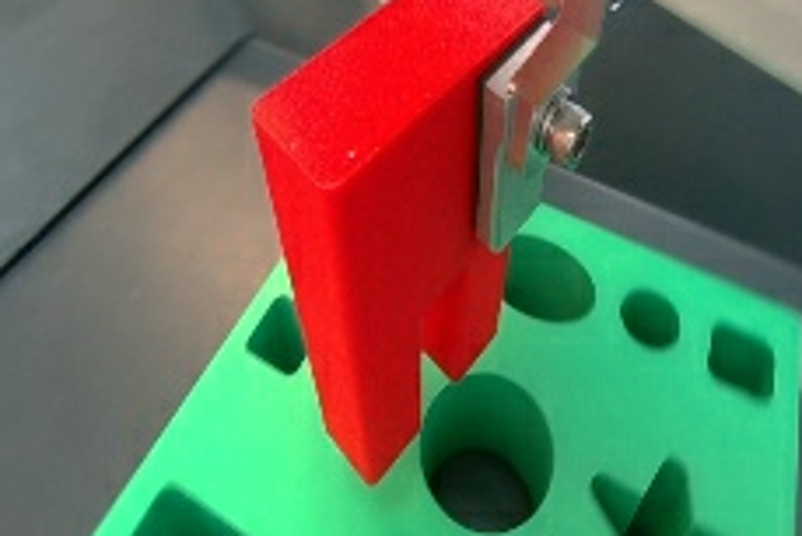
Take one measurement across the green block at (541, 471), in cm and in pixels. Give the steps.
Actual size ~ 25.4 cm
Edges: (141, 471), (796, 471)
Size in the image = 796 - 141 = 655 px
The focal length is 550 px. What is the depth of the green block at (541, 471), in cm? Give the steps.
Distance = focal length * actual size / size in the image = 550 * 25.4 / 655 = 21.3 cm
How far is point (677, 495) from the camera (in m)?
0.215
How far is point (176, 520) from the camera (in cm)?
21.7
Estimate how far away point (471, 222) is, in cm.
13.7
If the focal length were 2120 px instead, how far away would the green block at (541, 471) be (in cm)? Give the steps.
Distance = focal length * actual size / size in the image = 2120 * 25.4 / 655 = 82.2 cm
